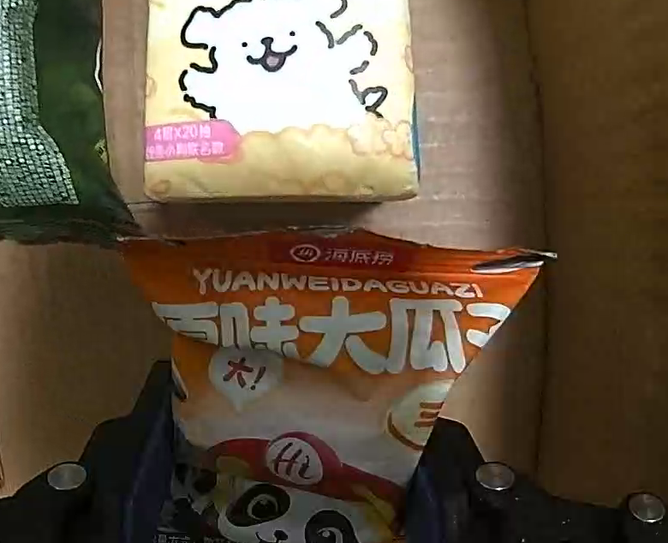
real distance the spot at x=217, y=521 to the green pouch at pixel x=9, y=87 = 11.1 centimeters
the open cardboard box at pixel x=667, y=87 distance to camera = 8.1 centimeters
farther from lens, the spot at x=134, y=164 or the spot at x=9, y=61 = the spot at x=134, y=164
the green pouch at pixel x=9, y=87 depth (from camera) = 10.7 centimeters
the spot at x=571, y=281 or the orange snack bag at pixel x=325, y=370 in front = the orange snack bag at pixel x=325, y=370
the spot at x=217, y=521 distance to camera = 9.1 centimeters
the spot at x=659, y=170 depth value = 8.9 centimeters
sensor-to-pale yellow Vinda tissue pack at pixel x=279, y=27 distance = 9.7 centimeters
